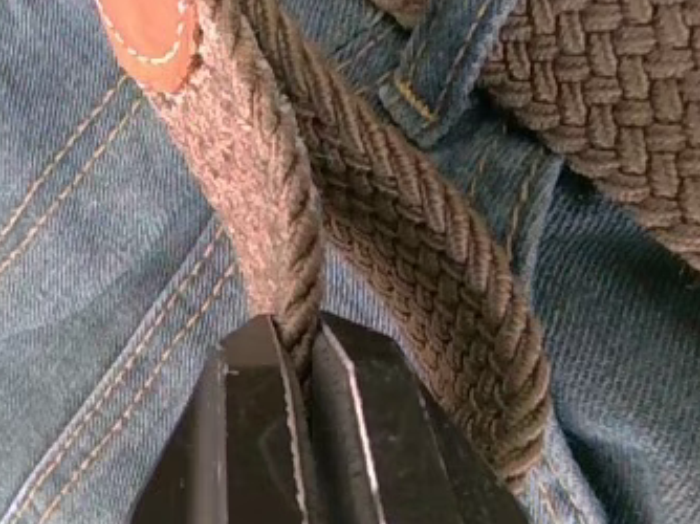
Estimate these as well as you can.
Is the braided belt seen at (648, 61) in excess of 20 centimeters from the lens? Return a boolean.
False

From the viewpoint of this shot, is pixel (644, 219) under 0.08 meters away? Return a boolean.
False

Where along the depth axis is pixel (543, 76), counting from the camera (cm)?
Around 10.4 centimeters

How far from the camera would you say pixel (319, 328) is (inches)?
Around 3.6 inches

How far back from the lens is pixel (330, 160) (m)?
Around 0.097 meters

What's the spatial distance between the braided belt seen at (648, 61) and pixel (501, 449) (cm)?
Around 4.7 centimeters

